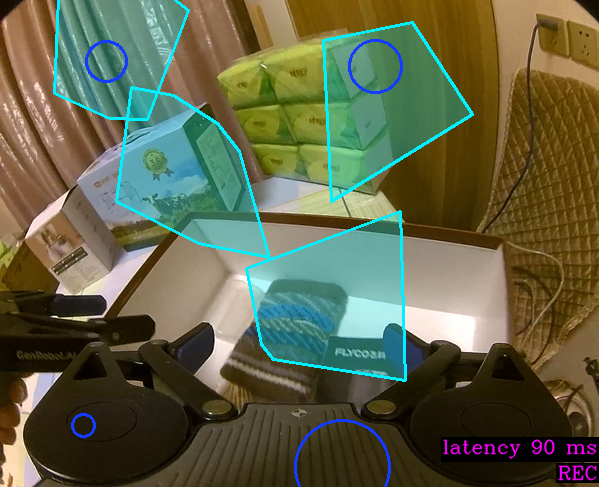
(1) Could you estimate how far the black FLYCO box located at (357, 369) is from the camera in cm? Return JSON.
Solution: {"answer_cm": 21.3}
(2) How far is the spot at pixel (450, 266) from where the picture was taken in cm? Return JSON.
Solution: {"answer_cm": 21.6}
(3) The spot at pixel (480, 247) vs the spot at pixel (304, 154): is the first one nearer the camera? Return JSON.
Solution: {"answer": true}
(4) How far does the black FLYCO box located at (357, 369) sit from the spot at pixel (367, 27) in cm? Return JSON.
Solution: {"answer_cm": 54.9}
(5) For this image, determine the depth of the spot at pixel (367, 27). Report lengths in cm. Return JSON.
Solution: {"answer_cm": 37.3}
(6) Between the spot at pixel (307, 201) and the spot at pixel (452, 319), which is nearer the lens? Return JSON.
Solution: {"answer": "spot at pixel (452, 319)"}
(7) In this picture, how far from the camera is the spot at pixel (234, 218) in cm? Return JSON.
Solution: {"answer_cm": 29.6}
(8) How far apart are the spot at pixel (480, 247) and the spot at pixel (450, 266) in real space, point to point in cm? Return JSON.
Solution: {"answer_cm": 3.5}
